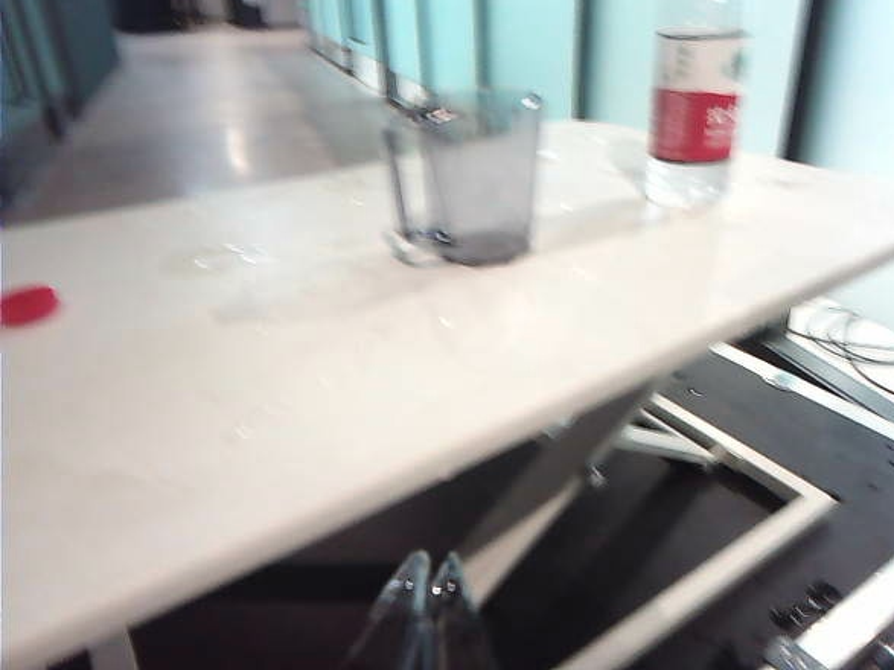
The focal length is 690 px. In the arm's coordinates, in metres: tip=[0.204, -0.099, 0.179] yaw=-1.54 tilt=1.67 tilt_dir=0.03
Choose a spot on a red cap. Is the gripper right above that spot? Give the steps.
Red cap: at (26, 306)
Spot straight below the gripper: below the image
Error right in the image ≈ -0.277 m
Error up in the image ≈ 0.298 m
Image right, in the arm's axes = (cos(yaw), sin(yaw)) = (cos(-1.54), sin(-1.54)) = (0.031, -1.000)
Image up, in the arm's axes = (-sin(yaw), cos(yaw)) = (1.000, 0.031)
Move = error right × image right + error up × image up = -0.277 × (0.031, -1.000) + 0.298 × (1.000, 0.031) = (0.289, 0.286) m
Target = tip + move = (0.204, -0.099) + (0.289, 0.286) = (0.493, 0.187) m
Distance to move = √(0.289² + 0.286²) = 0.407 m
Lined up (within 0.02 m)? 0.407 ≥ 0.02, so no
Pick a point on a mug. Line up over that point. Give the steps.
Mug: at (472, 174)
Spot straight below the gripper: below the image
Error right in the image ≈ -0.013 m
Error up in the image ≈ 0.355 m
Image right, in the arm's axes = (cos(yaw), sin(yaw)) = (cos(-1.54), sin(-1.54)) = (0.031, -1.000)
Image up, in the arm's axes = (-sin(yaw), cos(yaw)) = (1.000, 0.031)
Move = error right × image right + error up × image up = -0.013 × (0.031, -1.000) + 0.355 × (1.000, 0.031) = (0.355, 0.024) m
Target = tip + move = (0.204, -0.099) + (0.355, 0.024) = (0.559, -0.075) m
Distance to move = √(0.355² + 0.024²) = 0.356 m
Lined up before the move (within 0.02 m)? 0.356 ≥ 0.02, so no
